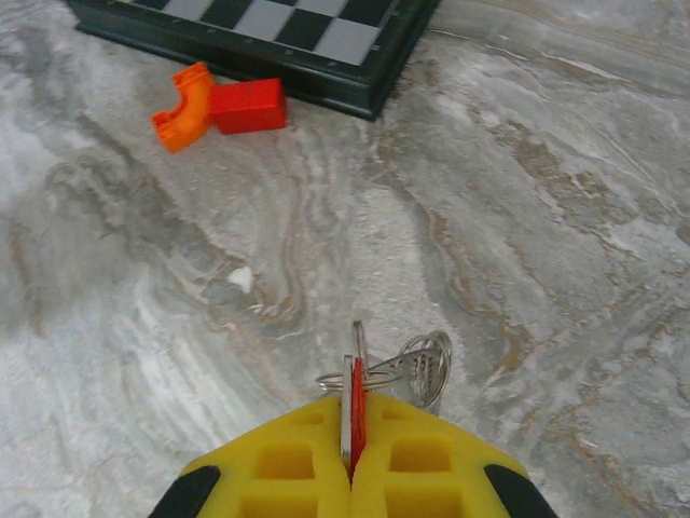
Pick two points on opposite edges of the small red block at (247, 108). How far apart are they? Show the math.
Physical size ≈ 3.8 cm
Endpoints: (245, 82), (250, 130)
Size in pixels = √((250 − 245)² + (130 − 82)²) = 48 px
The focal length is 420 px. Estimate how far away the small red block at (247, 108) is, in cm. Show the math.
Depth = focal length × physical size / size in pixels = 420 × 3.8 / 48 = 33.2 cm
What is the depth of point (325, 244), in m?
0.320
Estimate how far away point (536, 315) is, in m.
0.281
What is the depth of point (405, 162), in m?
0.336
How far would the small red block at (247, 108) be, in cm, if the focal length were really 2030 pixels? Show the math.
Depth = focal length × physical size / size in pixels = 2030 × 3.8 / 48 = 160.7 cm
